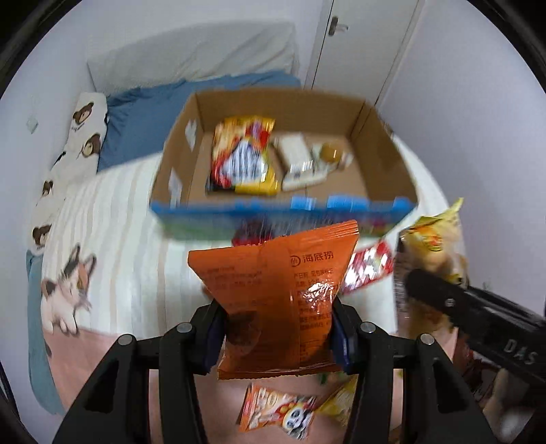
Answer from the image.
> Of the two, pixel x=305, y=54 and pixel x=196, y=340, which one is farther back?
pixel x=305, y=54
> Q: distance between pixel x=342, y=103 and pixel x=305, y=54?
146.6 centimetres
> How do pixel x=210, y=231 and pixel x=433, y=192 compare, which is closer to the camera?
pixel x=210, y=231
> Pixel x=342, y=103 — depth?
34.0 centimetres
